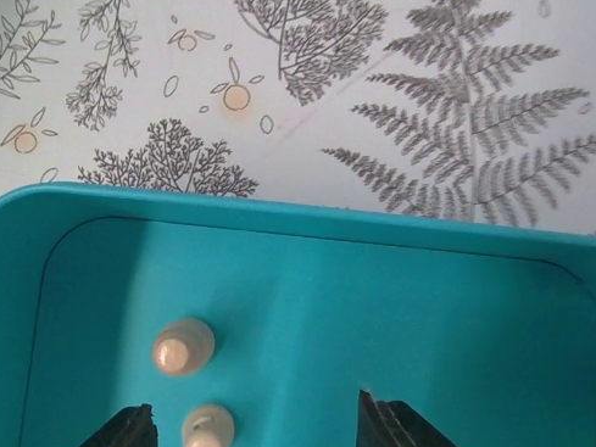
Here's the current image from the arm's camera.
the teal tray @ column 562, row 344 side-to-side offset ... 0.10 metres to the right
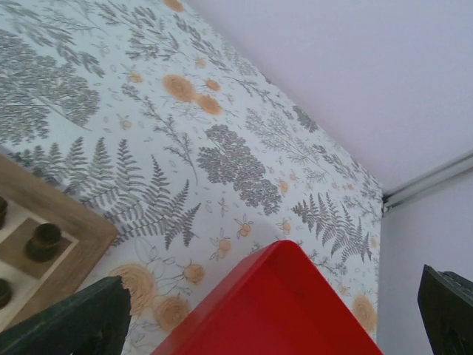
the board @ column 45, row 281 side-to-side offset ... 0.15 metres to the left
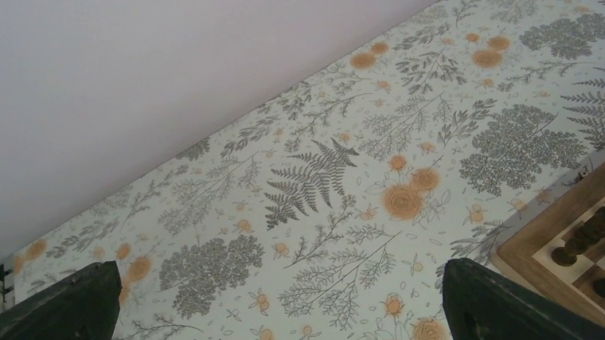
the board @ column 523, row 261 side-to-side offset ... 0.23 metres to the right
